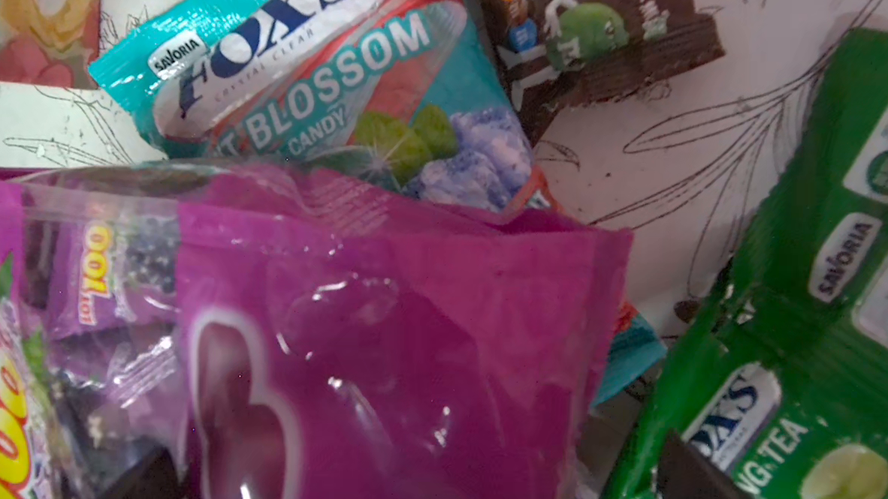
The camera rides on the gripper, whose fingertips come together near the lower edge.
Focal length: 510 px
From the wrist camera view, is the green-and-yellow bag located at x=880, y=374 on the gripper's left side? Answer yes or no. No
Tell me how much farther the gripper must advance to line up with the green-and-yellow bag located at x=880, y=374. 21 mm forward.
